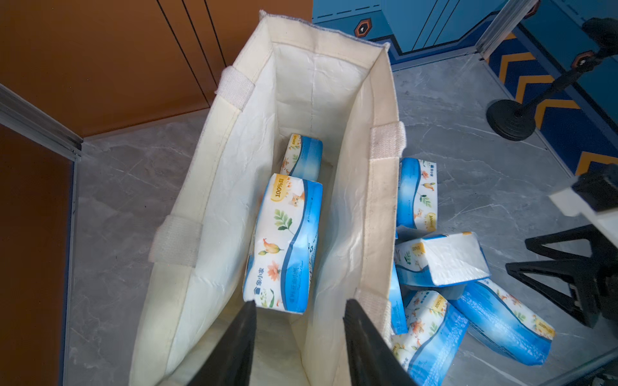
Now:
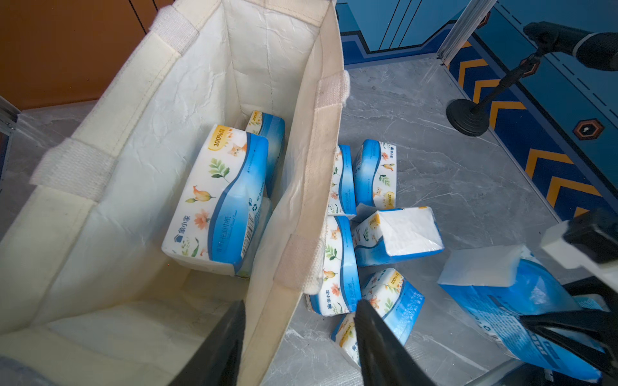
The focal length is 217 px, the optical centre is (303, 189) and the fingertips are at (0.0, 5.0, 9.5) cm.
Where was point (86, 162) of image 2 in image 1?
[183, 233]
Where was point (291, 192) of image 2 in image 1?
[351, 242]
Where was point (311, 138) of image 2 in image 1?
[368, 190]
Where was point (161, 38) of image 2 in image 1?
[225, 100]
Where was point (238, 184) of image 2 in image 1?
[301, 234]
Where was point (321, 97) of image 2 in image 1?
[376, 148]
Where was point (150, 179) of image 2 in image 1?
[226, 233]
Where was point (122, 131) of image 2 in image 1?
[203, 196]
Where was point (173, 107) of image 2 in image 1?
[236, 160]
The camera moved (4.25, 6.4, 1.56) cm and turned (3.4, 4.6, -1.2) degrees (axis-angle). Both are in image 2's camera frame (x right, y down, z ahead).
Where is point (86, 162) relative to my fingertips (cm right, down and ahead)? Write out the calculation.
Match in image 1: (183, 233)
Lens distortion: small
Corrected for the turn = (183, 233) rotated by (-3.4, -4.6, 1.2) degrees = (156, 246)
Disparity in y = 246 - 162 = 84 px
Pixels from centre = 246 - 189 = 57 px
Depth = (focal length · move down - pixels from centre · move ahead) / disparity = (217 · 6.4 - 57 · 1.56) / 84 = (1388.8 - 88.92) / 84 = 1299.88 / 84 = 15.5 cm
Right of the camera = (x - centre x) · depth / focal length = (86 - 303) · 15.5 / 217 = -15.5 cm
Down from the camera = (y - centre y) · depth / focal length = (162 - 189) · 15.5 / 217 = -1.9 cm
Offset = (right, down, depth) - fingertips = (-15.5, -1.9, 15.5) - (0.0, 5.0, 9.5) = (-15.5, -6.9, 6.0) cm
Would the fingertips close on that exact spot? no
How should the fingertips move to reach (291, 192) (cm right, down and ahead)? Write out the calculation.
Match in image 1: (351, 242)
Lens distortion: small
Corrected for the turn = (351, 242) rotated by (-3.4, -4.6, 1.2) degrees = (332, 256)
Disparity in y = 256 - 192 = 64 px
Pixels from centre = 256 - 189 = 67 px
Depth = (focal length · move down - pixels from centre · move ahead) / disparity = (217 · 6.4 - 67 · 1.56) / 64 = (1388.8 - 104.52) / 64 = 1284.28 / 64 = 20.1 cm
Right of the camera = (x - centre x) · depth / focal length = (291 - 303) · 20.1 / 217 = -1.1 cm
Down from the camera = (y - centre y) · depth / focal length = (192 - 189) · 20.1 / 217 = 0.3 cm
Offset = (right, down, depth) - fingertips = (-1.1, 0.3, 20.1) - (0.0, 5.0, 9.5) = (-1.1, -4.7, 10.6) cm
Would the fingertips close on that exact spot? no
